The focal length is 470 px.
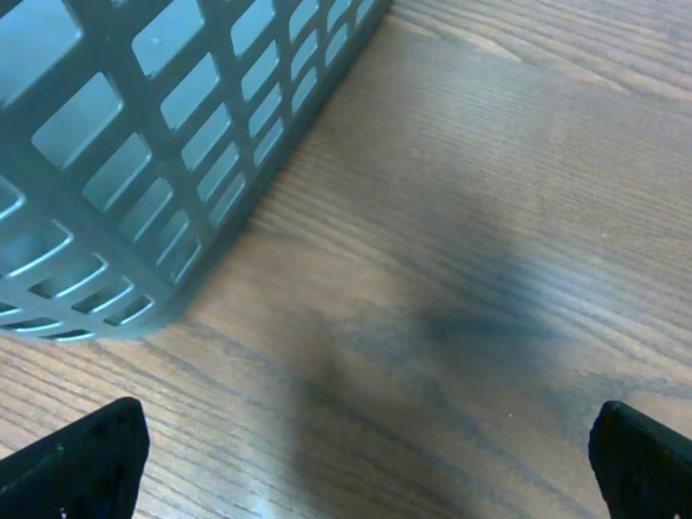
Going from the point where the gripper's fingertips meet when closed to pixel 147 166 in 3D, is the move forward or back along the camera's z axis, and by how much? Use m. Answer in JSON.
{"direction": "forward", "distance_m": 0.047}

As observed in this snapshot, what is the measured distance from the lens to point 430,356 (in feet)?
0.742

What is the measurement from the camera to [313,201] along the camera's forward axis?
26.2 cm

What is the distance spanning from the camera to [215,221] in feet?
0.671

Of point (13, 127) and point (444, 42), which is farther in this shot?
point (444, 42)

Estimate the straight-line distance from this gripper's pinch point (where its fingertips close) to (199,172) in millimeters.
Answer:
114

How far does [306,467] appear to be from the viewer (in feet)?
0.679

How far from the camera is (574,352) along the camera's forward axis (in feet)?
0.741

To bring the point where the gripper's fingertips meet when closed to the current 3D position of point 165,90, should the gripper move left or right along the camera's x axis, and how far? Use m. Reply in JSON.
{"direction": "left", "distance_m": 0.054}

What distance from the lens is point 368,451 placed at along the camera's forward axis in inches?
8.24

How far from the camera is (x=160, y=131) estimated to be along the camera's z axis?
0.462ft

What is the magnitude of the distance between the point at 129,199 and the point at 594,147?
0.847 feet

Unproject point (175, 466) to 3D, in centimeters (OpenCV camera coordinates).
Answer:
(-7.5, 9.1, 20.9)

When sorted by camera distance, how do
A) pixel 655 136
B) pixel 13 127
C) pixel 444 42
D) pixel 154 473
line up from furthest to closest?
1. pixel 444 42
2. pixel 655 136
3. pixel 154 473
4. pixel 13 127

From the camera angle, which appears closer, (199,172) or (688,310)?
(199,172)

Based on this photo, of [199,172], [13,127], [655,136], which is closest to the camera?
[13,127]

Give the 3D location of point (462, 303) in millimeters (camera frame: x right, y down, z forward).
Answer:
(59, 22, 237)

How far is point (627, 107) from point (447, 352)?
202mm

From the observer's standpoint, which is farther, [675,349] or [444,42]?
[444,42]

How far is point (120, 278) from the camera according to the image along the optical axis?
17.1 cm

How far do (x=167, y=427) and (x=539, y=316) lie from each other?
0.186 m

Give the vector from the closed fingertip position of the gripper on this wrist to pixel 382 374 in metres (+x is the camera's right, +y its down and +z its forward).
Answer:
(0.015, 0.021, 0.128)

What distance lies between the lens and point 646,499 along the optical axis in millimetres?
78

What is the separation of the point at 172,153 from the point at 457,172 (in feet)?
0.555

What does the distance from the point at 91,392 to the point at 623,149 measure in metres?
0.319

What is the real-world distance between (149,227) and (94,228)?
0.023 m

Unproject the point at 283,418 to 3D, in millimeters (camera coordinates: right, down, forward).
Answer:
(-29, 73, 216)
